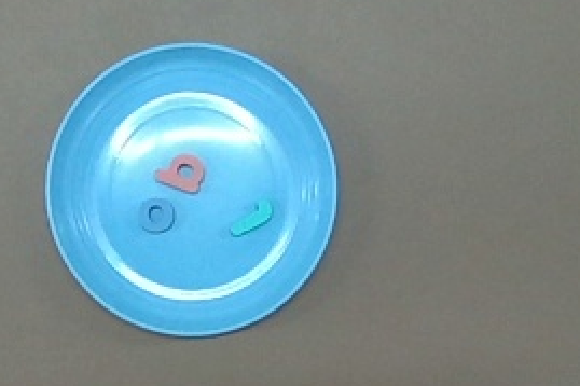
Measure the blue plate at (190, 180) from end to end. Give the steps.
True size: about 19.9 cm
Edges: (190, 44), (190, 335)
Size in pixels = 335 - 44 = 291 px
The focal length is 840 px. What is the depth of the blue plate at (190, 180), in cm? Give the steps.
Distance = focal length * true size / size in pixels = 840 * 19.9 / 291 = 57.4 cm
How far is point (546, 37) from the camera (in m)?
0.584
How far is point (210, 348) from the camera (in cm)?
60.3
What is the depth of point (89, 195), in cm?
58.2
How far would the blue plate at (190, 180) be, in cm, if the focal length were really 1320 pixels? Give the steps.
Distance = focal length * true size / size in pixels = 1320 * 19.9 / 291 = 90.3 cm
